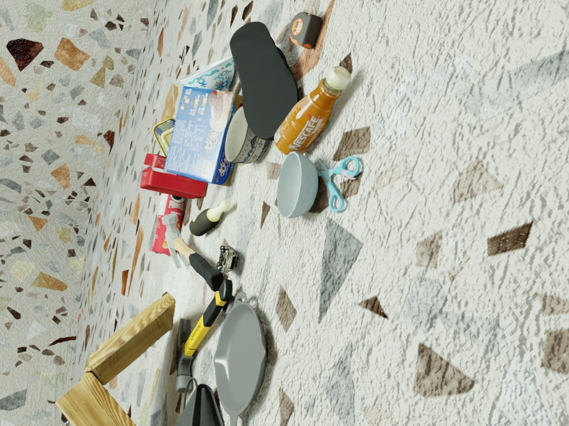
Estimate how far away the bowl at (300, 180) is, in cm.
85.7
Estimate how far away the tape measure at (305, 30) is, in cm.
97.1
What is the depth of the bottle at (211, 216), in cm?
123.4
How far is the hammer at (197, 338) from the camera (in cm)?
115.2
